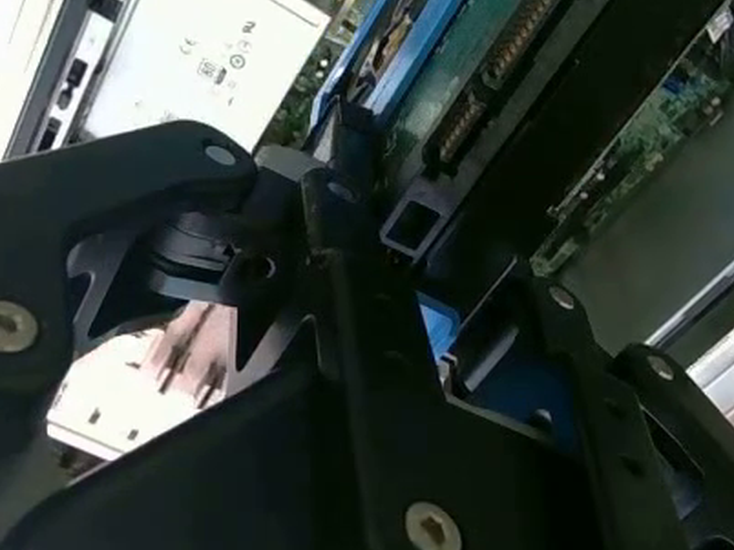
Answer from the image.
Operator: I want to know how far the surface at (302, 136) is from the surface at (450, 300).
Robot: 0.376 m
Operator: Which one's nearer, the surface at (450, 300) or the surface at (172, 57)?
Robot: The surface at (450, 300)
Operator: What is the distance between the camera and the surface at (714, 189)?
Robot: 0.422 m
Operator: What's the spatial distance between the surface at (714, 189) and the surface at (236, 245)?
Robot: 0.385 m
Operator: Check the photo: how much farther is the surface at (435, 83) than the surface at (236, 245)?
Robot: 0.020 m
Operator: I'm trying to tell which is farther from the camera, the surface at (417, 326) or the surface at (302, 136).
Robot: The surface at (302, 136)
